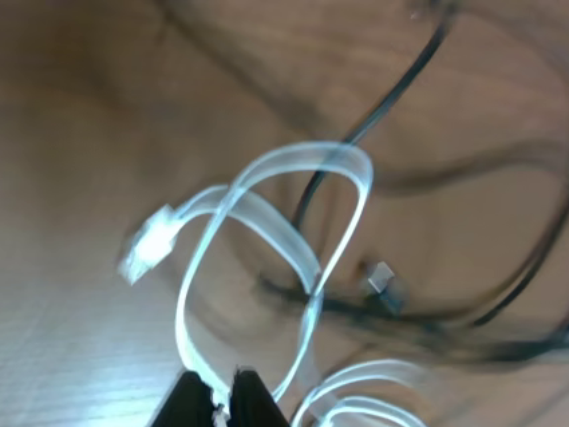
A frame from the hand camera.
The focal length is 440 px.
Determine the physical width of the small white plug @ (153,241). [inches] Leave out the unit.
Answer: 0.7
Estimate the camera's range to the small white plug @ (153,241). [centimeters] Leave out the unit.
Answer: 20.8
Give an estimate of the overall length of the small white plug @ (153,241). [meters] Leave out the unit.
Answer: 0.037
